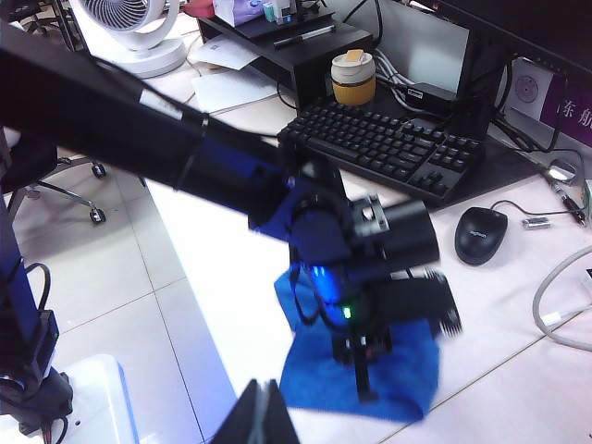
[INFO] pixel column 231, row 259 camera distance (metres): 0.636
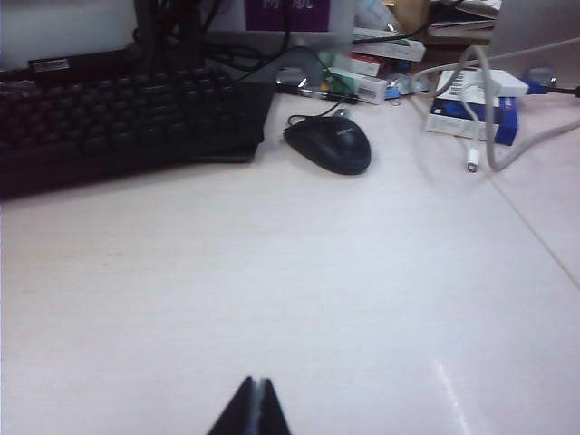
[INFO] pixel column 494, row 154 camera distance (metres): 0.420
